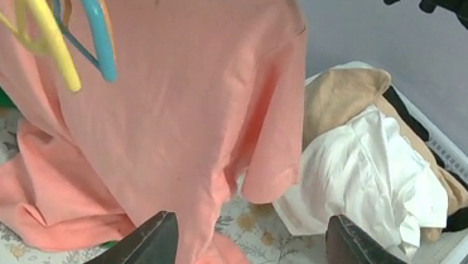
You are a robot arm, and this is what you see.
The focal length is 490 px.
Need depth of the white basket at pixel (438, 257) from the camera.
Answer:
0.719 m
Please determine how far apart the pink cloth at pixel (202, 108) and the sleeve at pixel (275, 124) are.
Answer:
0.069 m
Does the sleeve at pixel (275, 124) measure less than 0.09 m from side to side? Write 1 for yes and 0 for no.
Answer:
1
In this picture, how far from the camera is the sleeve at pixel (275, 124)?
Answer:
0.425 m
